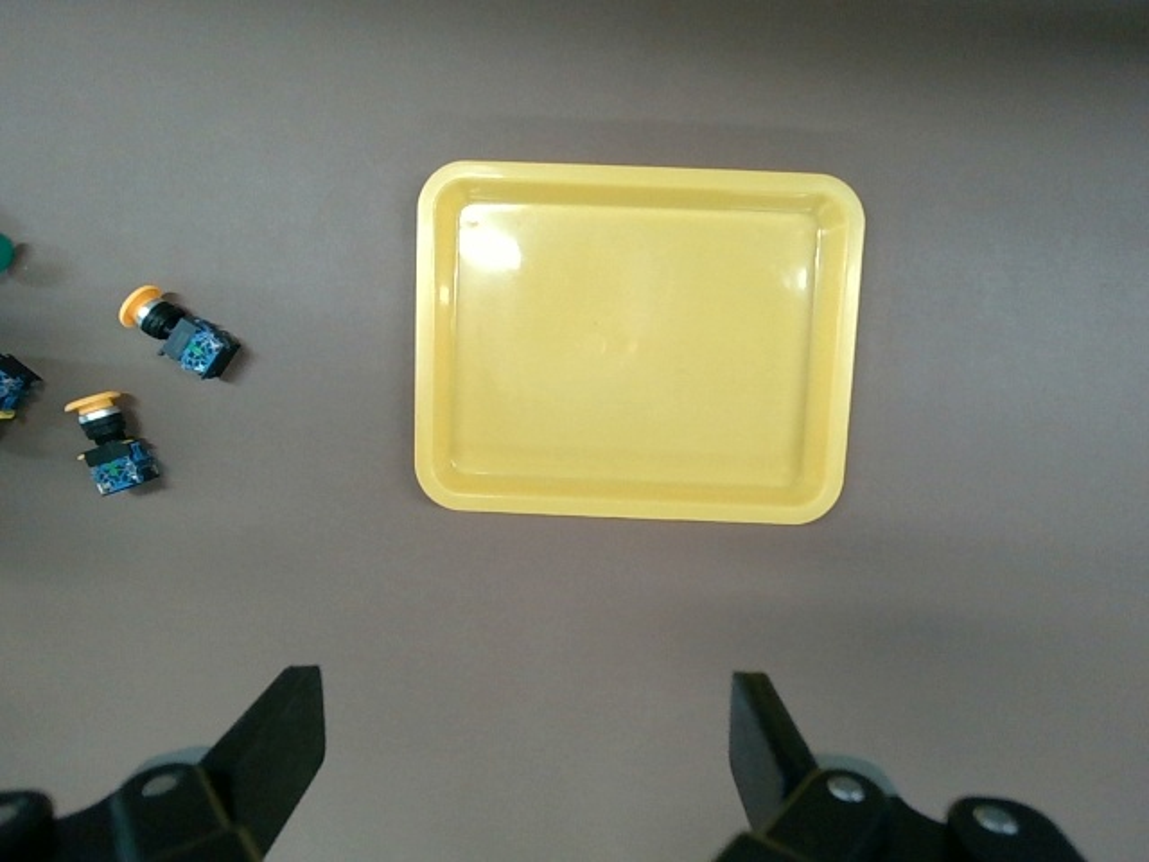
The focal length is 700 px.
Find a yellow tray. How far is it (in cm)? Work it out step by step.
Location: (636, 333)
Edges: (417, 333), (853, 350)
Size in pixels = √((853 - 417)² + (350 - 333)²) = 436 px
Real size ≈ 33.8 cm
Distance = focal length × real size / size in pixels = 700 × 33.8 / 436 = 54.3 cm
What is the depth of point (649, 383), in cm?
56.1
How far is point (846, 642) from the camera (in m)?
0.581
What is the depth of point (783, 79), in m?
0.532
